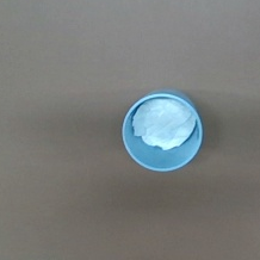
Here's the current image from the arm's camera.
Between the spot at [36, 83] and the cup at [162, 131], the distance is 161mm.
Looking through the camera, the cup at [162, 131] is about 539mm away.
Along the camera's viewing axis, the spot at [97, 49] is 545mm out.
